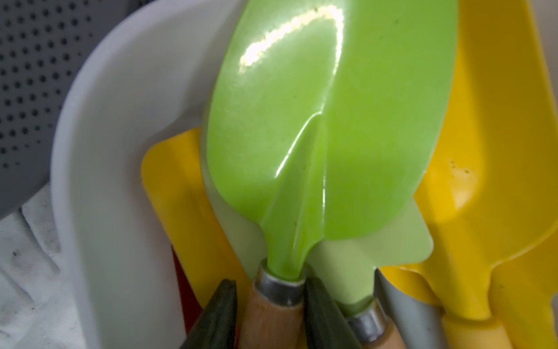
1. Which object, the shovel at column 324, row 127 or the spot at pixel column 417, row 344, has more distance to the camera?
The spot at pixel column 417, row 344
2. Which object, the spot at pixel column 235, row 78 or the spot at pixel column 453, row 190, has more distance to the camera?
The spot at pixel column 453, row 190
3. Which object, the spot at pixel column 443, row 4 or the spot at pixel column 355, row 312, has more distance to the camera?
The spot at pixel column 355, row 312
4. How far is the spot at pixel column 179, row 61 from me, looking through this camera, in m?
0.065m
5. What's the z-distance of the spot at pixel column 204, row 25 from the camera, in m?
0.059m
